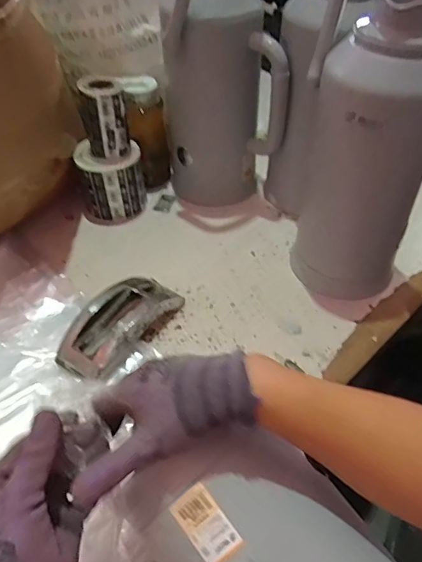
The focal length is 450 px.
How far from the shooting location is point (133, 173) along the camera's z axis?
2.631 ft

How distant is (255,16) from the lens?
0.665m

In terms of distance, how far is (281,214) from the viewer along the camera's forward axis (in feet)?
2.837

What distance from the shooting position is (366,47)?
485mm

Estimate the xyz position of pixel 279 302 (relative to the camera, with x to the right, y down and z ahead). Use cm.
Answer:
(10.9, 3.4, 70.2)

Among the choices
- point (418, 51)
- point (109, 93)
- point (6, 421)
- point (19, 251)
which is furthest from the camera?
point (19, 251)

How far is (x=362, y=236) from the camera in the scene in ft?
2.090

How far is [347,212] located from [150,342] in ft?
1.087

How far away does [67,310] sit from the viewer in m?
0.690

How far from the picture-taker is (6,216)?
27.47 inches

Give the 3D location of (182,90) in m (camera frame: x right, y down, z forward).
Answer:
(-0.043, -0.304, 0.740)

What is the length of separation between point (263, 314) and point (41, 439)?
0.407m

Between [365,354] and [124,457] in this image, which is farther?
[365,354]

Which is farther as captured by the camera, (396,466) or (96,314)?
(96,314)

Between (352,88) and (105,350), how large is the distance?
0.435 metres

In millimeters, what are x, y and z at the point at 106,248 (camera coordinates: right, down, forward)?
(-175, -55, 799)

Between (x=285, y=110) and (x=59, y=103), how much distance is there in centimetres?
36.3

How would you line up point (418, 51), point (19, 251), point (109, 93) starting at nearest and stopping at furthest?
point (418, 51)
point (109, 93)
point (19, 251)

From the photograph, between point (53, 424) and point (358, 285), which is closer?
point (53, 424)

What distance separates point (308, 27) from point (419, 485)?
0.582m

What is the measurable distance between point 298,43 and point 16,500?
640 mm

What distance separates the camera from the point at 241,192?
2.916ft

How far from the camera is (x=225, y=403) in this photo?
0.313 m
